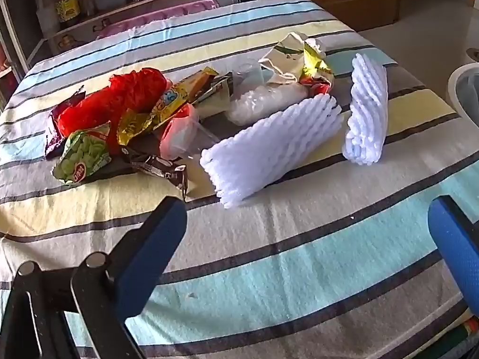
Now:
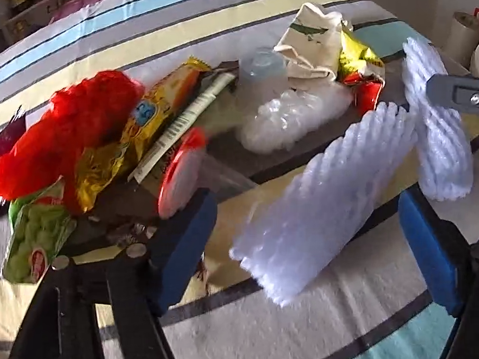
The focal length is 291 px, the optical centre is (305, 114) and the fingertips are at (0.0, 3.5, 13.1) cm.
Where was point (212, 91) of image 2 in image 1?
[214, 86]
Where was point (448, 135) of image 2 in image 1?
[363, 116]
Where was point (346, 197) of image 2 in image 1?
[279, 145]
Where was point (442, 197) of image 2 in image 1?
[360, 161]
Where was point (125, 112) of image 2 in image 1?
[157, 95]
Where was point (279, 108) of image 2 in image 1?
[252, 96]
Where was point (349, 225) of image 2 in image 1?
[279, 164]
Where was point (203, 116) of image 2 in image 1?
[206, 101]
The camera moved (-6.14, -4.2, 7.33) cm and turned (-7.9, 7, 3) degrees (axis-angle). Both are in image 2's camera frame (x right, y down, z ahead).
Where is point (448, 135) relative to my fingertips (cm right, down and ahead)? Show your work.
Match in image 1: (363, 116)
Lens distortion: too large to triangulate
Depth by eye ~ 14.4 cm
Right of the camera ~ 7.7 cm
Down from the camera ~ 1.2 cm
Offset = (right, down, depth) - fingertips = (7.7, 1.2, 14.4) - (0.0, 3.5, 13.1) = (7.7, -2.3, 1.3) cm
Would the fingertips close on that exact spot? no
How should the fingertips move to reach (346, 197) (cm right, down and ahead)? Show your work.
Match in image 1: (279, 145)
Lens distortion: small
With the camera's turn undone = (279, 145) rotated by (7.9, -7, -3) degrees = (243, 107)
Parallax in x = 243 - 346 = -103 px
Pixels from centre = 243 - 305 = -62 px
Depth = (focal length * move right - pixels from centre * move ahead) / parallax = (291 * (-6.14) - (-62) * 7.33) / (-103) = (-1786.74 - (-454.46)) / (-103) = -1332.28 / (-103) = 12.9 cm
Right of the camera ~ 1.9 cm
Down from the camera ~ 3.9 cm
Offset = (right, down, depth) - fingertips = (1.9, 3.9, 12.9) - (0.0, 3.5, 13.1) = (1.9, 0.4, -0.2) cm
Would the fingertips close on that exact spot? yes
